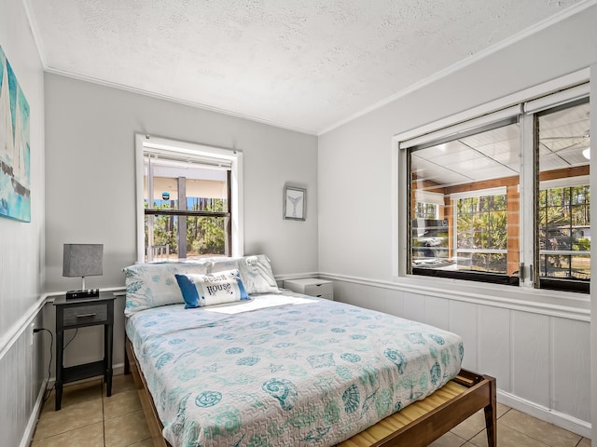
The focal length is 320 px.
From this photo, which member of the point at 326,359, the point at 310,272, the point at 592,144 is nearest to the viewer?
the point at 326,359

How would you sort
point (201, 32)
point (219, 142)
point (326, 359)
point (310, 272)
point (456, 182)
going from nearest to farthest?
point (326, 359) < point (201, 32) < point (456, 182) < point (219, 142) < point (310, 272)

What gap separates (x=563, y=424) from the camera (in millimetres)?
2027

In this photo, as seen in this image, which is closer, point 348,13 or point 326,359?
point 326,359

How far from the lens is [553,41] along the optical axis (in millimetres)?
2076

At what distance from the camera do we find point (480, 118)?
251cm

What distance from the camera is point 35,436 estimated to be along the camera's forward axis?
1.98 metres

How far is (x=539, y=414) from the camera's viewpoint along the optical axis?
7.02 ft

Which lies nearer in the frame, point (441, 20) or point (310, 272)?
point (441, 20)

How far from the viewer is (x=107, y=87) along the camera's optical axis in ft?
9.53

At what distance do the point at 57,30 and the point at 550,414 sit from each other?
4153 mm

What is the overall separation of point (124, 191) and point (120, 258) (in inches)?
24.4

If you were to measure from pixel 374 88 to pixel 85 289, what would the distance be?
3.10m

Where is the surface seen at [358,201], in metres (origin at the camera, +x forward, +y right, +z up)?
(3.59, 0.67, 0.25)

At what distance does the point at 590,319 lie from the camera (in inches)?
71.1

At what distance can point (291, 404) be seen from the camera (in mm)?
1208

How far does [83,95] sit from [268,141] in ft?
6.06

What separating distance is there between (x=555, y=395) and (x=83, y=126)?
4108mm

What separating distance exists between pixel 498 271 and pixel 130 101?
3.51m

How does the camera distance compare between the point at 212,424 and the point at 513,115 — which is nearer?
the point at 212,424

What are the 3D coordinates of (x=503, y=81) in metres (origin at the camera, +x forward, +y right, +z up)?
(2.33, 1.49, 1.03)

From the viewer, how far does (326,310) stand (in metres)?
2.45

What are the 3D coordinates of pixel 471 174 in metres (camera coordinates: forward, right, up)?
(2.71, 1.46, 0.41)
